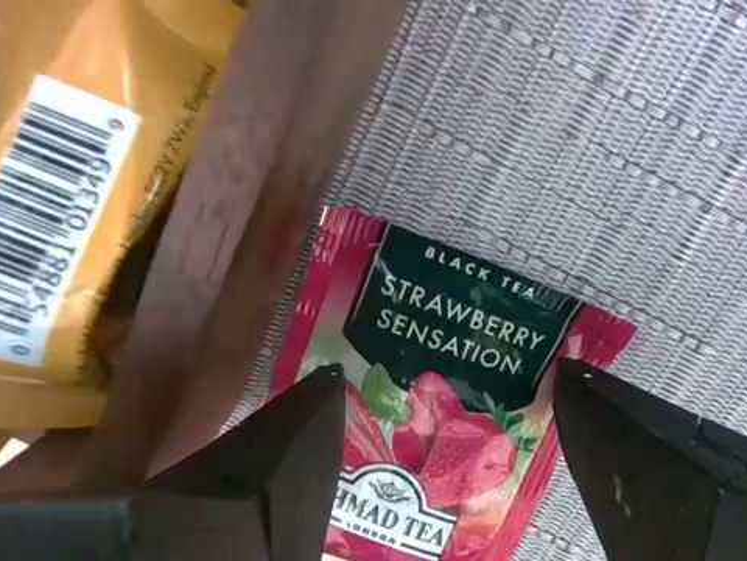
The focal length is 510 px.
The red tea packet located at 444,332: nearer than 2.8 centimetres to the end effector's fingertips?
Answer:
yes
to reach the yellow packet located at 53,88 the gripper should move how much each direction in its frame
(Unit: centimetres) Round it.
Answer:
5 to the left, then 6 up, then 4 back
